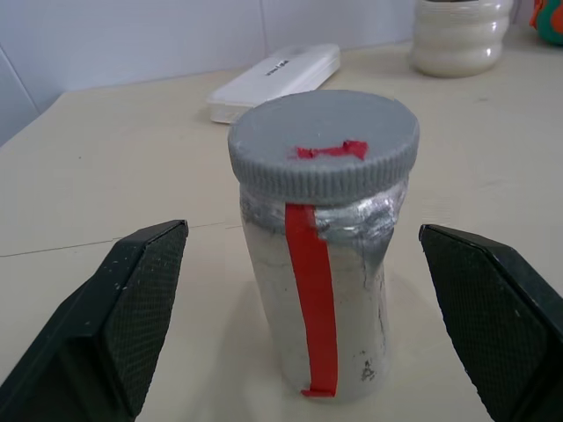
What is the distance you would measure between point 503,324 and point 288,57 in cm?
48.2

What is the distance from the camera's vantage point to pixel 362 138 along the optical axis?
0.08 meters

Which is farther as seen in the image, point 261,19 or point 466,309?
point 261,19

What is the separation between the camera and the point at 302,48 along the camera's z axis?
508mm

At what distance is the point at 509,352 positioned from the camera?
65mm

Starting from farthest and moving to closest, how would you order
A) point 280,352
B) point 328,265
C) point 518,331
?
point 280,352, point 328,265, point 518,331

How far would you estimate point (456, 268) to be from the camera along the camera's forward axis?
0.269 ft

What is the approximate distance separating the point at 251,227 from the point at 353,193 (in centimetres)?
3.0

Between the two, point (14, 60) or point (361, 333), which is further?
point (14, 60)

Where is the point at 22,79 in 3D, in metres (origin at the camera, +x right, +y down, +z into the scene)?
(-0.477, -0.241, 0.630)

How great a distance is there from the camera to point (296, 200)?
78mm

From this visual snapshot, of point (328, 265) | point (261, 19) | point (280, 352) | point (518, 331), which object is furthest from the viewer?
point (261, 19)

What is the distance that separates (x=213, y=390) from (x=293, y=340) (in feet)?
0.18

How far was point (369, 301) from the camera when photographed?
0.336 ft

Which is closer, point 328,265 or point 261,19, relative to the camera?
point 328,265

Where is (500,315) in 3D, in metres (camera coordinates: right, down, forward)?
(0.043, 0.021, 0.067)

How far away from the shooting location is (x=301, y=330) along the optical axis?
0.354ft

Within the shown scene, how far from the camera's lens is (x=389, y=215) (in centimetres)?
8.5

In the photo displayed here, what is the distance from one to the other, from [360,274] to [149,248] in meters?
0.05

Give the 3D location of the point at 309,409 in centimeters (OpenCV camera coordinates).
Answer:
(1.1, 7.9, 13.6)

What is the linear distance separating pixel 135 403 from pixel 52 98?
755 mm

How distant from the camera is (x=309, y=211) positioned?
79 millimetres

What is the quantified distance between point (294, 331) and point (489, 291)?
6.0 cm
